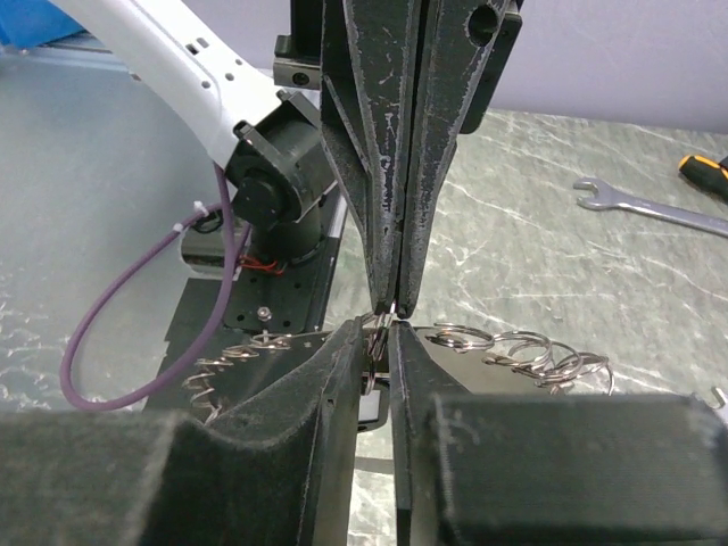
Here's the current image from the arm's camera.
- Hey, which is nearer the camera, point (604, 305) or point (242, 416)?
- point (242, 416)
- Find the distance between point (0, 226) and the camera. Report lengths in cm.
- approx. 49.9 centimeters
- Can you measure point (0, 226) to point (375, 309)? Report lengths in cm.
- approx. 50.6 centimeters
